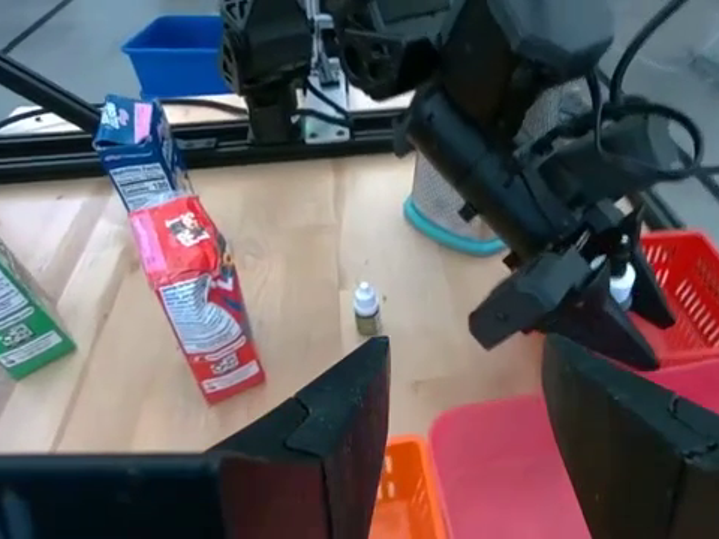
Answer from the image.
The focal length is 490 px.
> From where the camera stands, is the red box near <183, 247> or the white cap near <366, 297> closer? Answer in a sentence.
Between the red box near <183, 247> and the white cap near <366, 297>, the one that comes first in depth is the red box.
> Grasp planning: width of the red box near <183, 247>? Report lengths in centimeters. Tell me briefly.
In reality, the red box near <183, 247> is 4.7 cm wide.
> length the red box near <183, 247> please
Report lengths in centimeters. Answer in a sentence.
At its longest, the red box near <183, 247> measures roughly 13.4 cm.
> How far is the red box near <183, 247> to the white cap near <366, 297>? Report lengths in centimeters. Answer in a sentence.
distance from the red box near <183, 247> to the white cap near <366, 297> is roughly 12.9 cm
